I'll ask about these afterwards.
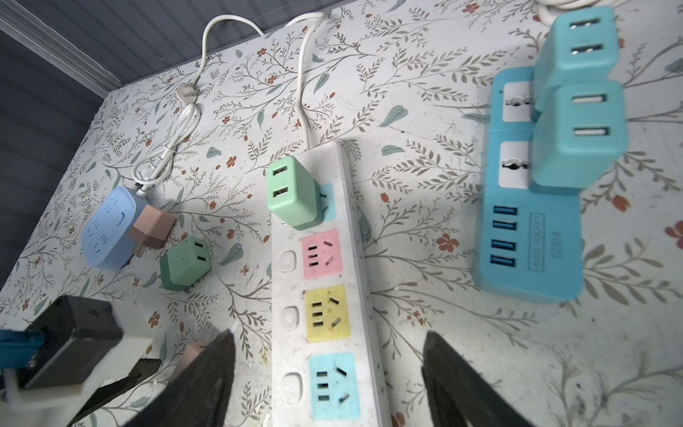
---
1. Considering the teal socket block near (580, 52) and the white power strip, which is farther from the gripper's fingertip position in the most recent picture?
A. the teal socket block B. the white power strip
A
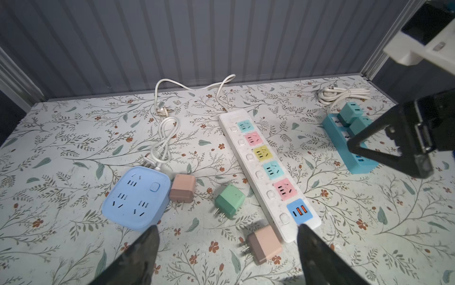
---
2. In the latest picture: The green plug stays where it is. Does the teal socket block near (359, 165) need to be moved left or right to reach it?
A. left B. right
A
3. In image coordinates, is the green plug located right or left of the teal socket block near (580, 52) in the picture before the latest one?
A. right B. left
B
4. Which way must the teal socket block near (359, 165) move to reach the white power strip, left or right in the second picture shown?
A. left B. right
A
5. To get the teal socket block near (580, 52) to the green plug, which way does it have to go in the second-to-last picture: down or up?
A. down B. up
A
